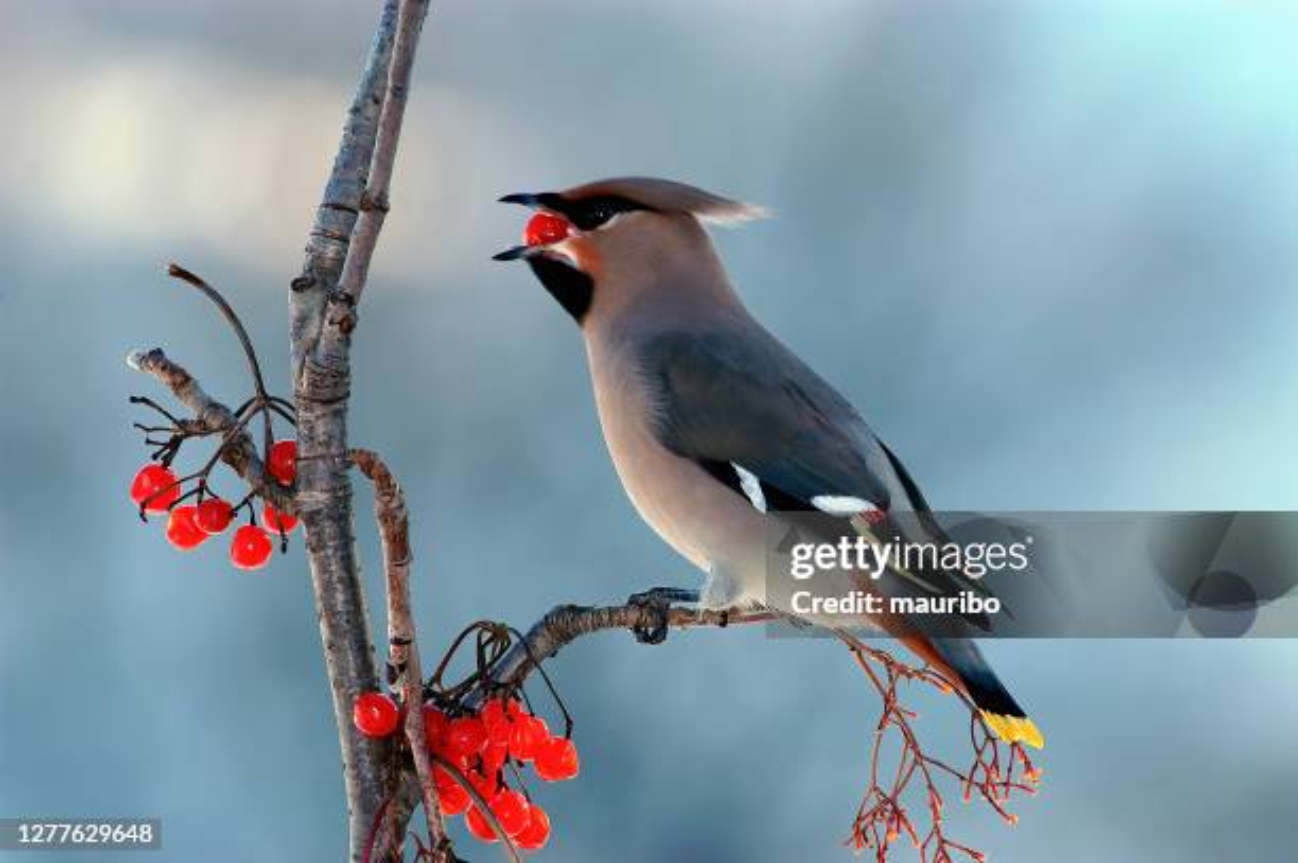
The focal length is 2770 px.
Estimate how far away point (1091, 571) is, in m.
0.627
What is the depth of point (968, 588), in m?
0.615
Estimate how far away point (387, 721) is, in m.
0.534
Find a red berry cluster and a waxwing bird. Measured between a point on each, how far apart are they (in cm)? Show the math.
Red berry cluster: at (217, 509), depth ≈ 57.9 cm
Waxwing bird: at (722, 403), depth ≈ 69.9 cm
Gap across the image ≈ 11.1 cm
Depth gap = 69.9 - 57.9 = 12.0 cm
Distance = √(gap across the image² + depth gap²) = √(11.1² + 12.0²) = 16.3 cm
